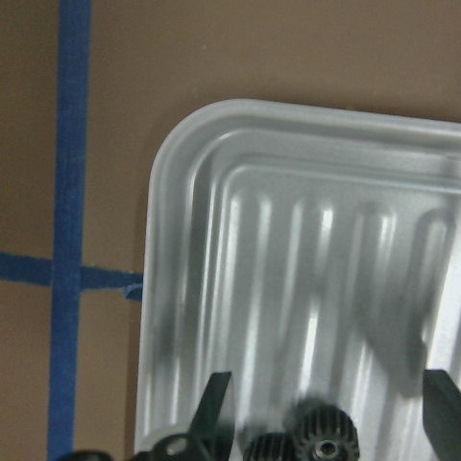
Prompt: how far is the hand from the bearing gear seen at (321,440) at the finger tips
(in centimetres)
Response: 1.7cm

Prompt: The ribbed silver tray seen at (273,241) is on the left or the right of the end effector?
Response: Left

